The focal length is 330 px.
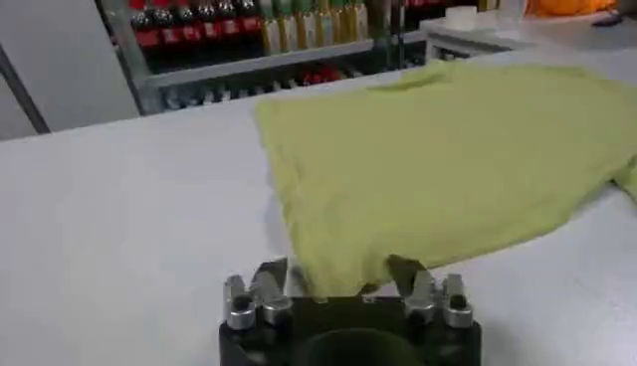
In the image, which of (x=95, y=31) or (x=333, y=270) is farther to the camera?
(x=95, y=31)

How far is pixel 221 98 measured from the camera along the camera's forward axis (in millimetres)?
1319

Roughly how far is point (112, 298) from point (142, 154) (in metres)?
0.260

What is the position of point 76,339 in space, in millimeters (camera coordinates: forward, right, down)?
(212, -159, 99)

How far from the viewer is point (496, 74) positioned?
0.552m

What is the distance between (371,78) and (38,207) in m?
0.549

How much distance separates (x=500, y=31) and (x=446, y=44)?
217mm

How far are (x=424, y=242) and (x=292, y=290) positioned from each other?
10.6cm

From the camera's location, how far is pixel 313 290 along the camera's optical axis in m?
0.222

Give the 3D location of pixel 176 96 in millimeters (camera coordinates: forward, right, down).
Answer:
(1448, -633, -400)

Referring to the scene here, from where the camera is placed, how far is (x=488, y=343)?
18.3 cm

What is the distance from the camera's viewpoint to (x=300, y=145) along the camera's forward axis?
407 millimetres

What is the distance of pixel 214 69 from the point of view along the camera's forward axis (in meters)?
1.196

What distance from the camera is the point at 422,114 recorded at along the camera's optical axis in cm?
45.0

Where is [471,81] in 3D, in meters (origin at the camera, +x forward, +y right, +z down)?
(0.539, 0.250, -0.175)

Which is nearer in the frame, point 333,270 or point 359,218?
point 333,270

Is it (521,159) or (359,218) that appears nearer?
(359,218)

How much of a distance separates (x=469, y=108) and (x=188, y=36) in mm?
1048

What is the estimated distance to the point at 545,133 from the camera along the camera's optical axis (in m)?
0.375

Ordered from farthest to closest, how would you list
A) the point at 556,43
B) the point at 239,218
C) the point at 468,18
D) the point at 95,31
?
the point at 95,31
the point at 468,18
the point at 556,43
the point at 239,218

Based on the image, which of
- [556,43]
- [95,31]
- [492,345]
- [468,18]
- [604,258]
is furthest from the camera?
[95,31]

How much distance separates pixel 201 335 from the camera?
20.6cm

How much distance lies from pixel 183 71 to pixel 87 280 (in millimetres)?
1084
